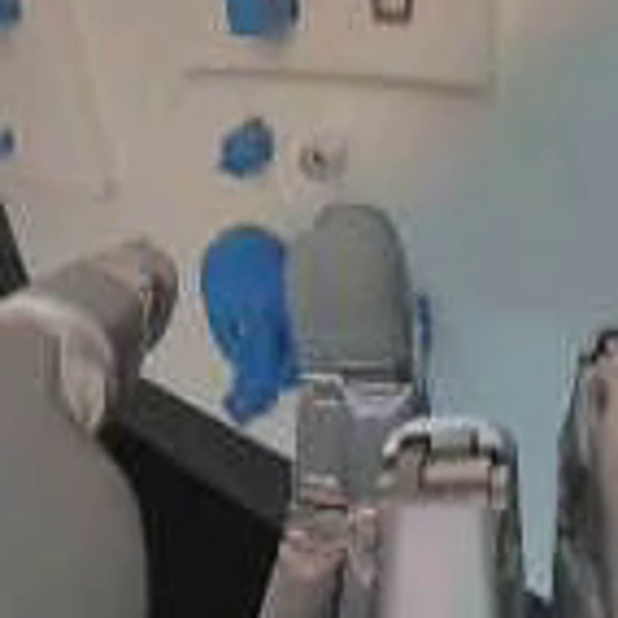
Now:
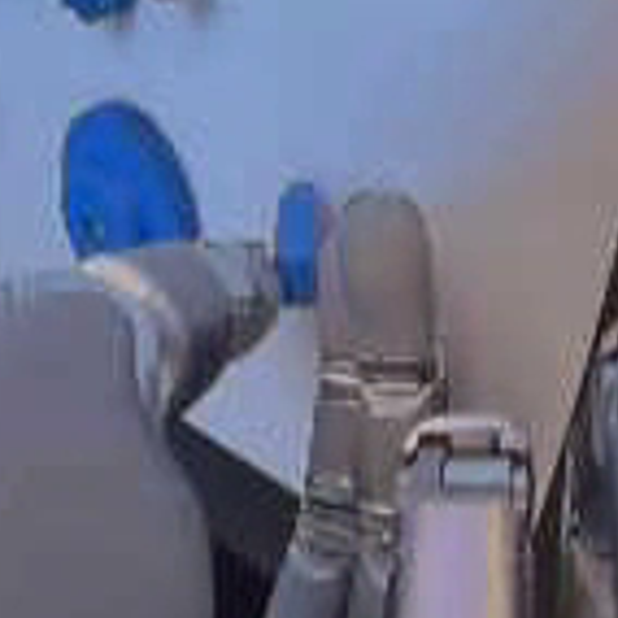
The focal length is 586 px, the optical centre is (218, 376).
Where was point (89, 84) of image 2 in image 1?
[228, 215]
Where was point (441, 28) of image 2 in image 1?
[529, 214]
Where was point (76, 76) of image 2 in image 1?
[215, 207]
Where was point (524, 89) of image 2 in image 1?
[588, 258]
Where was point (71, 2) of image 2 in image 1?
[227, 169]
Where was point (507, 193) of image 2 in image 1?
[575, 324]
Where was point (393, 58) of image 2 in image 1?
[493, 231]
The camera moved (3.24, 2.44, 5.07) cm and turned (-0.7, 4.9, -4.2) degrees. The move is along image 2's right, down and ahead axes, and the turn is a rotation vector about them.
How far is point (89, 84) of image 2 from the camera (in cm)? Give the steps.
Match in image 1: (228, 215)
Lens distortion: too large to triangulate
Depth ≈ 19.5 cm
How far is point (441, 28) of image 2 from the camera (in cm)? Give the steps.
Match in image 1: (529, 214)
Lens distortion: too large to triangulate
Depth ≈ 10.7 cm
